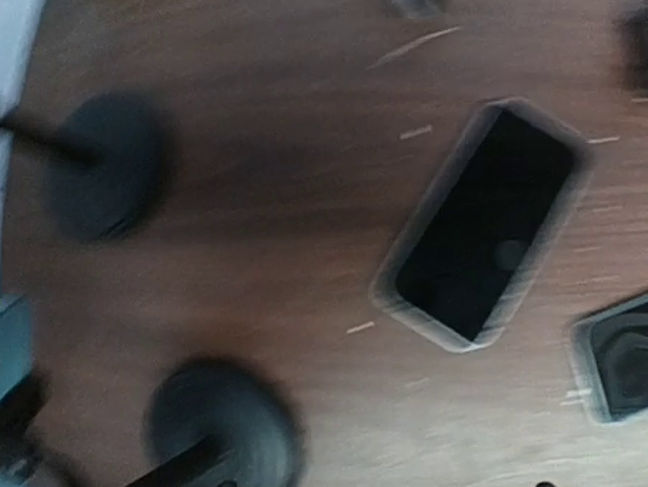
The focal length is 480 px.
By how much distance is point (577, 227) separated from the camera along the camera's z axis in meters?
0.27

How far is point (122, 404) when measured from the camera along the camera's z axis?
322 millimetres

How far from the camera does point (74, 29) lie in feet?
1.22

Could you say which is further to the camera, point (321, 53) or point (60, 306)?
point (60, 306)

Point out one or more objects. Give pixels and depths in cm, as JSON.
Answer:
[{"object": "grey phone", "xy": [483, 226], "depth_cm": 27.4}]

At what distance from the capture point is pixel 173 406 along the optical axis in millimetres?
296

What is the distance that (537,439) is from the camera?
10.17 inches

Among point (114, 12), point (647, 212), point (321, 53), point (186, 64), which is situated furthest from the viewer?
point (114, 12)

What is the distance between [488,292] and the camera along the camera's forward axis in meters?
0.27

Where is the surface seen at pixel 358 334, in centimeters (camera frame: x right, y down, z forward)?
(2.1, 5.6, 29.0)

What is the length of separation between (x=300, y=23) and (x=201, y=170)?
0.411ft

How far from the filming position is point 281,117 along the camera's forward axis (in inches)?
12.43

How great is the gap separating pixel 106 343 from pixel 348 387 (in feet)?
0.60

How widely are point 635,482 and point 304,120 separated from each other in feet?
1.07

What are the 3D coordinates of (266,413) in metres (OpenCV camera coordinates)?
(-0.037, 0.105, 0.285)

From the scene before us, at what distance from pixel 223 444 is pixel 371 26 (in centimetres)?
29.6

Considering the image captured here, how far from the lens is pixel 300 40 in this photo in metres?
0.32
